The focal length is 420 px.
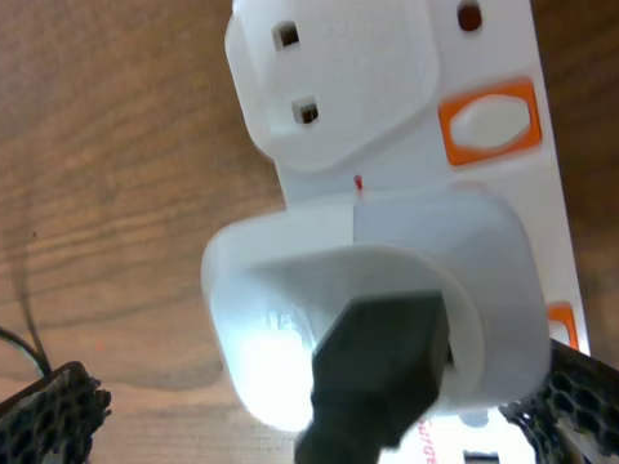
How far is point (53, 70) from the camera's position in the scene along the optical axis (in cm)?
15.2

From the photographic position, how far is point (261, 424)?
0.544 feet

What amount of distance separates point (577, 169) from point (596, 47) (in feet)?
0.098

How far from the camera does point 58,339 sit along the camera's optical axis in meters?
0.189

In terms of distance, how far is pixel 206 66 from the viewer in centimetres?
13.5

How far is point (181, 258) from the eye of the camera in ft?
0.514

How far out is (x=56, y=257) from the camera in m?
0.176

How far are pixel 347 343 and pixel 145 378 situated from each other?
15.0 centimetres

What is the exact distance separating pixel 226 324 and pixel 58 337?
14.3 centimetres

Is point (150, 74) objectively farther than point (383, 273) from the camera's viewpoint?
Yes

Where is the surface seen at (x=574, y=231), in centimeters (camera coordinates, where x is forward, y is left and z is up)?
(11.6, -7.1, 0.0)

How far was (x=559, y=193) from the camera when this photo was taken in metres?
0.098

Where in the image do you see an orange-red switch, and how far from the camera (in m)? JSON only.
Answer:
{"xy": [491, 124], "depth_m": 0.095}

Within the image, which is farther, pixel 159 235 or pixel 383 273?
pixel 159 235

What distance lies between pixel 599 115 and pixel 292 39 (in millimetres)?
79

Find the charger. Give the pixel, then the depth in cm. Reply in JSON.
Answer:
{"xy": [375, 375], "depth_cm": 4.9}

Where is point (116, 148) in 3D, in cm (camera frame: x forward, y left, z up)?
(15.3, 7.2, 3.1)

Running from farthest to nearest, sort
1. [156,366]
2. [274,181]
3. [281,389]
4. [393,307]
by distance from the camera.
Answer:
[156,366], [274,181], [281,389], [393,307]

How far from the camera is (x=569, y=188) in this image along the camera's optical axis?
0.114 meters
